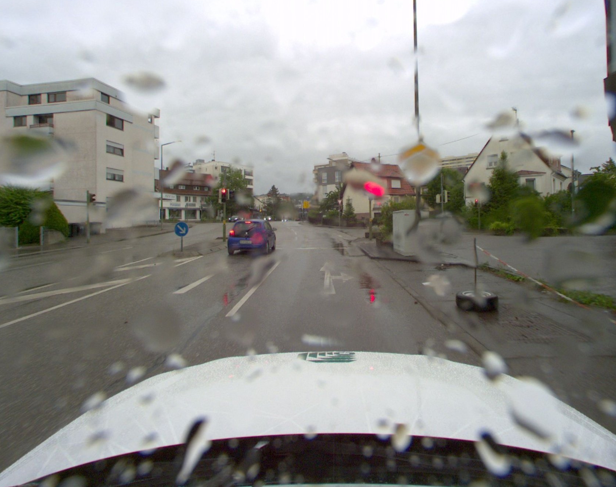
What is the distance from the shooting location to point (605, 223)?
90.9 ft

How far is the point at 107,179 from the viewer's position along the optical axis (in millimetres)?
37026

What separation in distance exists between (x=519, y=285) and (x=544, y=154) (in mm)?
33822

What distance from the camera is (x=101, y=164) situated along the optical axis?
36.2m

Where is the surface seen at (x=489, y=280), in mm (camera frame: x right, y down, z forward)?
(3886, 768, 7508)

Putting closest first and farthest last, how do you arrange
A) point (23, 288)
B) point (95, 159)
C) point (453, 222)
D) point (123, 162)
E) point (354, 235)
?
point (23, 288) → point (354, 235) → point (95, 159) → point (123, 162) → point (453, 222)

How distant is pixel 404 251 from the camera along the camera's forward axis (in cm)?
1196

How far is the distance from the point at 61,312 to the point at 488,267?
9.11 m

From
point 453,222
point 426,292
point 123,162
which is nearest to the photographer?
point 426,292

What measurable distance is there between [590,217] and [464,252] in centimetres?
2470

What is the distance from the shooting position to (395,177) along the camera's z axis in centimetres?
4966

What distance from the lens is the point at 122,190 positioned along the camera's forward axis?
39.2m

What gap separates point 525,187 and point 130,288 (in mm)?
35382

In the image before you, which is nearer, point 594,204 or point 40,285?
point 40,285

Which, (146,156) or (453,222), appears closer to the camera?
(453,222)

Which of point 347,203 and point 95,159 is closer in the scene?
point 95,159

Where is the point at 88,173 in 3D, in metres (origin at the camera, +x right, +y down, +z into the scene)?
(-21.46, -6.87, 35.58)

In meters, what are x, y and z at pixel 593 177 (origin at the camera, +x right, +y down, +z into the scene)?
(31.88, -7.28, 38.06)

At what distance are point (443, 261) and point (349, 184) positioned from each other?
4253 centimetres

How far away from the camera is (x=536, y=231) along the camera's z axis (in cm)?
1974

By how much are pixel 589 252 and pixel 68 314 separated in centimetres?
1238

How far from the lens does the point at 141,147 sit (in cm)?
4424

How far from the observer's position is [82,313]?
608 centimetres
